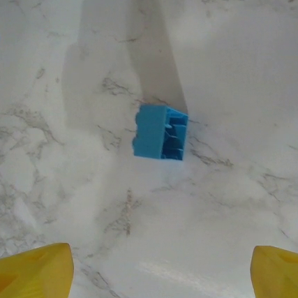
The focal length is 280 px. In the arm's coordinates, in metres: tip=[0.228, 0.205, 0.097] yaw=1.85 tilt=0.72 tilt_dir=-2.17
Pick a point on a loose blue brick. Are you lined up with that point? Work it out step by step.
Loose blue brick: pixel (160, 133)
Where the gripper would land, going straight down: (232, 224)
Error right in the picture ≈ -0.031 m
Error up in the picture ≈ 0.055 m
Picture right, in the arm's axes = (cos(yaw), sin(yaw)) = (cos(1.85), sin(1.85)) = (-0.276, 0.961)
Picture up, in the arm's axes = (-sin(yaw), cos(yaw)) = (-0.961, -0.276)
Move = error right × picture right + error up × picture up = -0.031 × (-0.276, 0.961) + 0.055 × (-0.961, -0.276) = (-0.044, -0.045) m
Goal = tip + move = (0.228, 0.205) + (-0.044, -0.045) = (0.184, 0.160) m
Length of the move = √((-0.044)² + (-0.045)²) = 0.063 m
Lined up (within 0.02 m)? 0.063 ≥ 0.02, so no
